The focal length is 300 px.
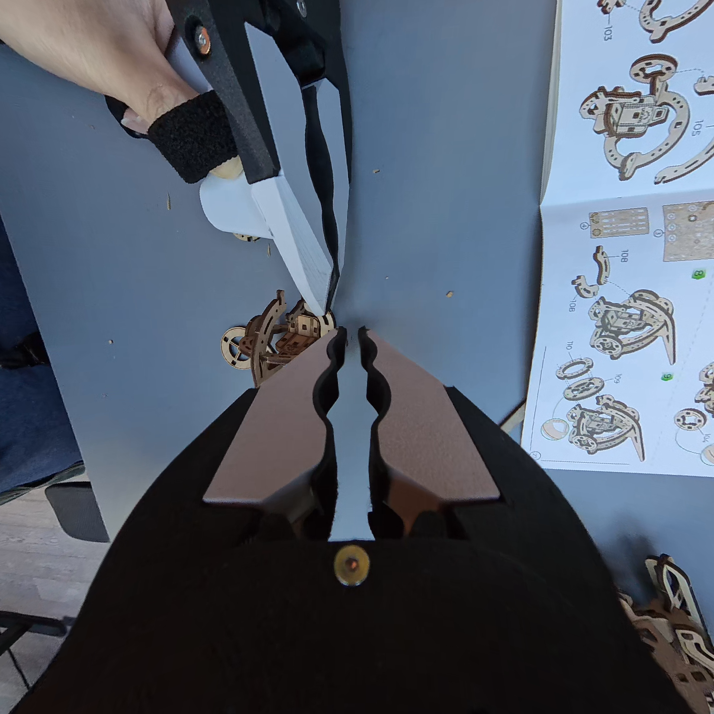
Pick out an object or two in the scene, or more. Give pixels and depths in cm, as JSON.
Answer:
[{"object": "open instruction booklet", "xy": [626, 270], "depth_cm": 14.3}]

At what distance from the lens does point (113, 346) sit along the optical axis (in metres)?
0.225

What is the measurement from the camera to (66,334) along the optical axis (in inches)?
9.06

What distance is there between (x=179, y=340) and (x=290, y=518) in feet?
0.617

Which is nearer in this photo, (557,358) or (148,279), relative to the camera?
(557,358)

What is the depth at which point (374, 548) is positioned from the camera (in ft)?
0.172

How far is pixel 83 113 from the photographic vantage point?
0.600 feet

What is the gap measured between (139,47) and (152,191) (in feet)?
0.301

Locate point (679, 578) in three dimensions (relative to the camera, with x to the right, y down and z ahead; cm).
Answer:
(17.7, 12.2, 16.5)

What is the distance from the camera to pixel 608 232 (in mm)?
143

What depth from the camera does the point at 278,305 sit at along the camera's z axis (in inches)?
6.04

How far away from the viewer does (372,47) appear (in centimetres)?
14.8

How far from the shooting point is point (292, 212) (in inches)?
4.60

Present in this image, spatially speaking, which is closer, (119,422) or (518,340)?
(518,340)

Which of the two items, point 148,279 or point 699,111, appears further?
point 148,279

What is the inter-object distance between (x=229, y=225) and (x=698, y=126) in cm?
20.7

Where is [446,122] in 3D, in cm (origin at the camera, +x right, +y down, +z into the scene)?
(4.5, -11.8, 15.0)

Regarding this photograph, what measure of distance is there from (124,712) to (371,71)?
222mm
